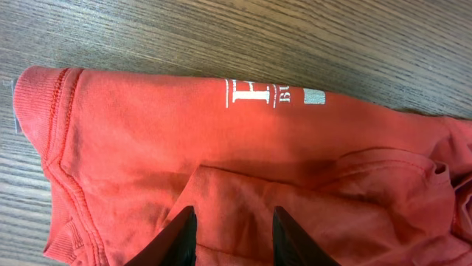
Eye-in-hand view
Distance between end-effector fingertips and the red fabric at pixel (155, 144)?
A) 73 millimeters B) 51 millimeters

A

